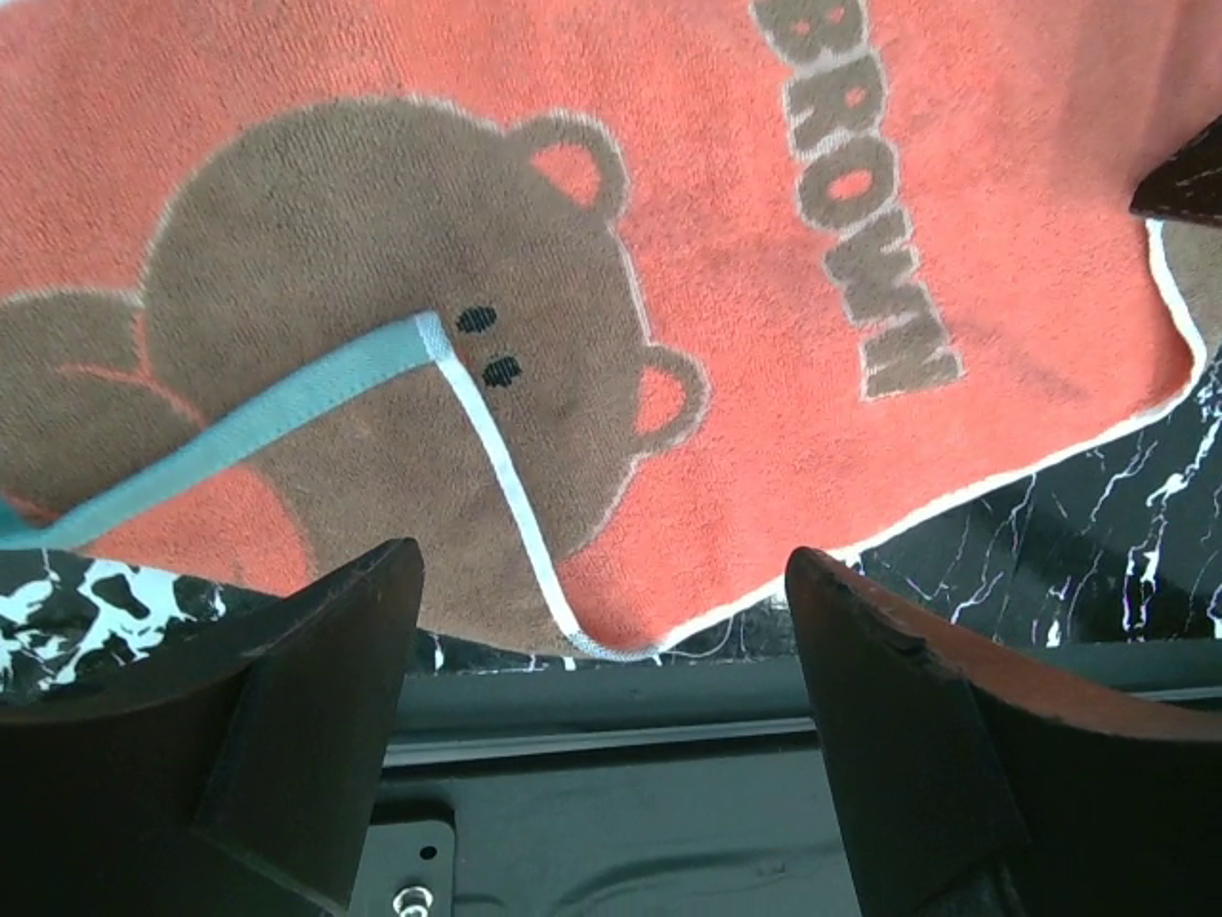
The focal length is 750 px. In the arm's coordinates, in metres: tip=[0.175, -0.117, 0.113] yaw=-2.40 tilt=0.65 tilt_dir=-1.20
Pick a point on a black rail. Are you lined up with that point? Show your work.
Black rail: pixel (631, 763)
Spot straight below the gripper: (523, 441)
Gap right in the picture: about 0.041 m
Gap up in the picture: about -0.133 m
Picture right, in the arm's axes = (cos(yaw), sin(yaw)) = (cos(-2.40), sin(-2.40)) = (-0.737, -0.675)
Picture up, in the arm's axes = (-sin(yaw), cos(yaw)) = (0.675, -0.737)
Move = gap right * picture right + gap up * picture up = 0.041 * (-0.737, -0.675) + (-0.133) * (0.675, -0.737) = (-0.120, 0.070) m
Target = tip + move = (0.175, -0.117) + (-0.120, 0.070) = (0.055, -0.047) m
Length of the move = sqrt((-0.120)^2 + 0.070^2) = 0.139 m
Lined up (within 0.02 m)? 0.139 >= 0.02, so no
